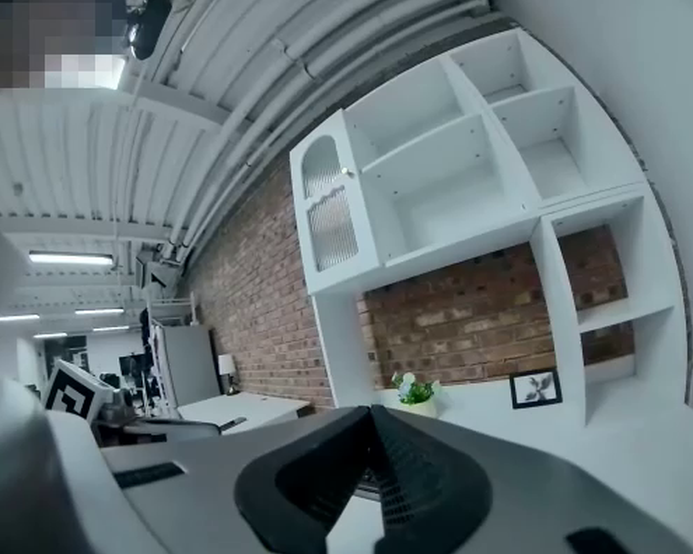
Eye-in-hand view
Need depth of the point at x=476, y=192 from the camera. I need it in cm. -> About 63.6 centimetres from the camera.
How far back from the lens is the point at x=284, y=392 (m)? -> About 1.361 metres from the camera.
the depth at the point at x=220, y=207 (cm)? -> Around 215.7 centimetres.
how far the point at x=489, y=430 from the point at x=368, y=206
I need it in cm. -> Roughly 73.7 centimetres in a straight line.
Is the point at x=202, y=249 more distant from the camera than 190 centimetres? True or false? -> true
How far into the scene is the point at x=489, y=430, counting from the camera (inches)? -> Roughly 16.0 inches.
